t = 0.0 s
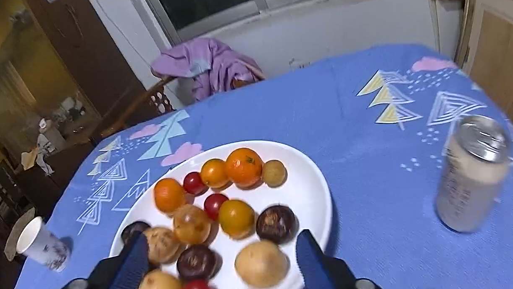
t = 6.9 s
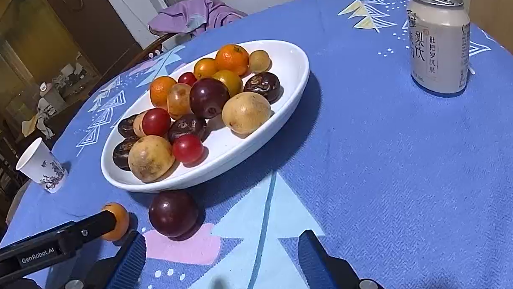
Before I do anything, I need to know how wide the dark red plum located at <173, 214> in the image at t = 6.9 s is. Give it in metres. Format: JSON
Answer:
{"result_m": 0.040}
